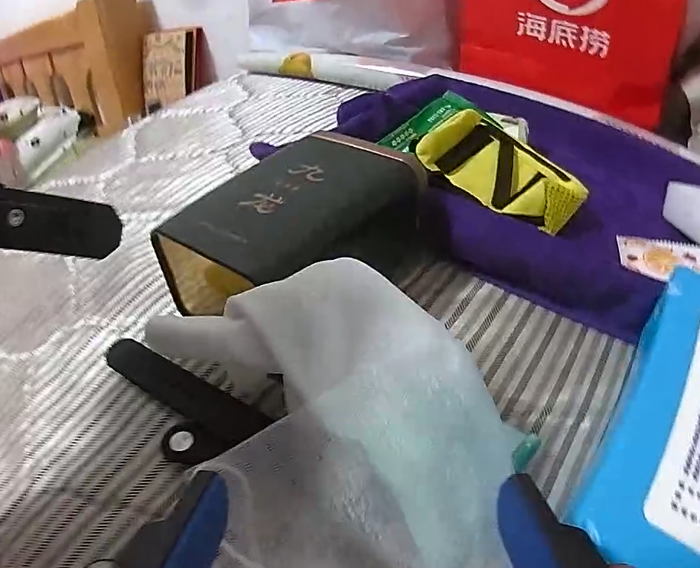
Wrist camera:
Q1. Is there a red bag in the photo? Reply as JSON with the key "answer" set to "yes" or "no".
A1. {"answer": "yes"}

Q2. The thin white cloth at pixel x=369, y=449 and the wooden headboard at pixel x=71, y=60: which is further from the camera?
A2. The wooden headboard is the farther one.

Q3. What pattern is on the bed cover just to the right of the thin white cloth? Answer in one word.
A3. Stripes

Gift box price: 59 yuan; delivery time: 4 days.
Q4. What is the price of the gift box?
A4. The gift box costs 59 yuan.

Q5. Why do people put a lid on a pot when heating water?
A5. A lid keeps the heat in, so the water boils faster.

Q6. Work out which of the point at x=256, y=342 and the point at x=122, y=196 is closer to the camera.
A6. It looks like the point at x=256, y=342 is nearer.

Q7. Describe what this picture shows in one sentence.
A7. A gripper is at a thin white cloth on a bed, with a dark box, a purple cloth, a blue packet and a red bag around it.

